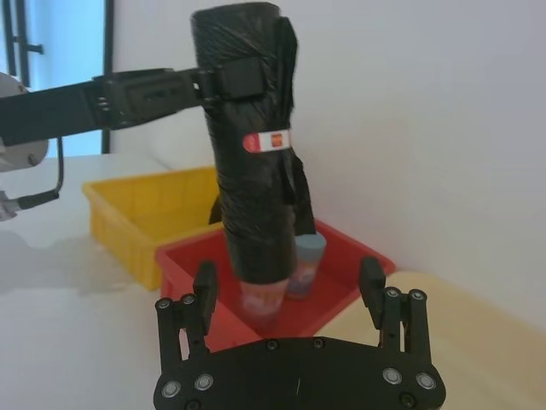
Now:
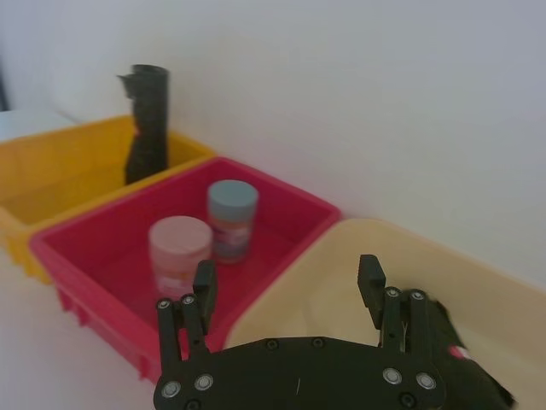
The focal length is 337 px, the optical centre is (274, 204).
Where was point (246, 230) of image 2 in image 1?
[313, 270]
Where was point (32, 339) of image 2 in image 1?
[142, 331]
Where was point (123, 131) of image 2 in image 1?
[209, 180]
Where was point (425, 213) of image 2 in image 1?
[473, 274]
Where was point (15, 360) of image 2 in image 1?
[131, 345]
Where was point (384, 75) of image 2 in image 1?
[441, 156]
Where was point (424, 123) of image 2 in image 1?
[474, 197]
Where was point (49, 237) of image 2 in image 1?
[169, 251]
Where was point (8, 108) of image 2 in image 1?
[109, 151]
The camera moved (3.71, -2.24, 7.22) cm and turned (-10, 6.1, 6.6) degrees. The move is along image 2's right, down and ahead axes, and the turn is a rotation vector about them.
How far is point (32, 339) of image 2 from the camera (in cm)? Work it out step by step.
Match in image 1: (142, 331)
Lens distortion: small
Corrected for the turn = (142, 331) rotated by (10, -6.1, -6.6) degrees = (119, 288)
Shift in x = 119 - 32 = 87 px
Pixels from centre = 119 - 274 = -155 px
Depth = (focal length × move right - pixels from centre × move ahead) / shift = (337 × 3.71 - (-155) × 7.22) / 87 = (1250.27 - (-1119.1)) / 87 = 2369.37 / 87 = 27.2 cm
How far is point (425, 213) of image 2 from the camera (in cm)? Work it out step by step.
Match in image 1: (473, 274)
Lens distortion: small
Corrected for the turn = (473, 274) rotated by (10, -6.1, -6.6) degrees = (428, 193)
Shift in y = 193 - 213 = -20 px
Pixels from centre = 193 - 204 = -11 px
Depth = (focal length × move down - pixels from centre × move ahead) / shift = (337 × (-2.24) - (-11) × 7.22) / (-20) = (-754.88 - (-79.42)) / (-20) = -675.46 / (-20) = 33.8 cm
